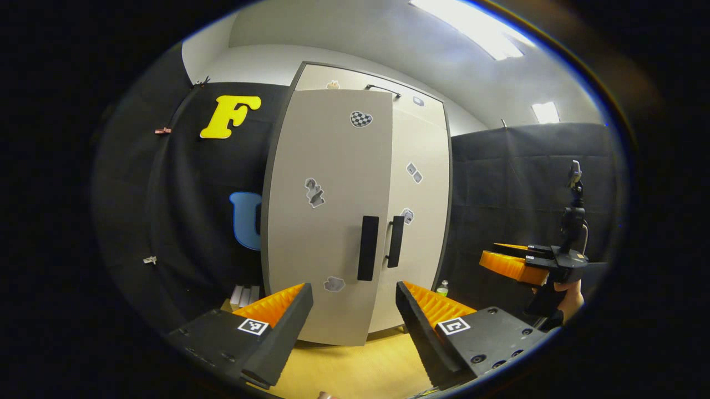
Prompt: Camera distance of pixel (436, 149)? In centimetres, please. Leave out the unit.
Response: 49.4

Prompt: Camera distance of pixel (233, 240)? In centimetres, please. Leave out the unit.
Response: 72.1

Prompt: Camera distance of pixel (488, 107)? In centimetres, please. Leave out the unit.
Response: 135.2

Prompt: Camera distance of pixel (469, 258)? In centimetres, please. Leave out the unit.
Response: 82.6

